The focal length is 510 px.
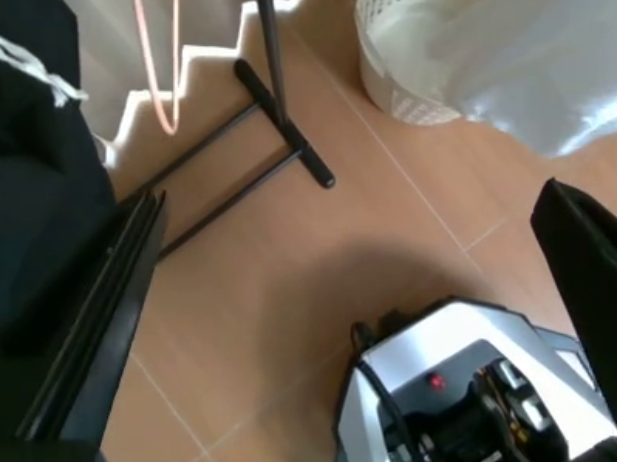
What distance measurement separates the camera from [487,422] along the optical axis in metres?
1.072

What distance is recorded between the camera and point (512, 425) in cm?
112.4

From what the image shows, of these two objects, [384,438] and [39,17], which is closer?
[39,17]

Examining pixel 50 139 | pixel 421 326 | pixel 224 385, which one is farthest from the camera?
pixel 224 385

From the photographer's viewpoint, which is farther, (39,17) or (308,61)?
(308,61)

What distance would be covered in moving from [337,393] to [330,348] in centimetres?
11.3

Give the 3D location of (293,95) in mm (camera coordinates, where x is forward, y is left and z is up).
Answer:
(1324, 41, 357)

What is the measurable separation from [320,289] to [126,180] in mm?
575

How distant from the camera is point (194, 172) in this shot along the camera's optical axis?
1311 mm

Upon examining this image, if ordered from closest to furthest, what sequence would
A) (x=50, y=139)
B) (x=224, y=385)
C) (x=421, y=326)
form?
(x=50, y=139), (x=421, y=326), (x=224, y=385)

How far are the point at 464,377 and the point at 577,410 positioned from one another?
0.231m

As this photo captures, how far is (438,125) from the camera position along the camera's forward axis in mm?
1321

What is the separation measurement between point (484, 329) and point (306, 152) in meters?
0.598

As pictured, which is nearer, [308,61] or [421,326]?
[421,326]

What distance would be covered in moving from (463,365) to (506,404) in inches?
6.45

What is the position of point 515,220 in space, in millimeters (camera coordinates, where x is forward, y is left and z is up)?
(1308, -537, 29)

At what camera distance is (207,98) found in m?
1.323

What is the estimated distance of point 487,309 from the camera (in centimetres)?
104.4

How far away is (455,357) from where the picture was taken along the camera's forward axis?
1065mm

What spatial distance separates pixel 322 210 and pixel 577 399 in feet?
2.318

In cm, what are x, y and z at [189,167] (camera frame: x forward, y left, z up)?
(131.2, 30.8, 16.5)

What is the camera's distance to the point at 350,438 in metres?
1.044

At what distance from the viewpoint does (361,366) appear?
1010 mm
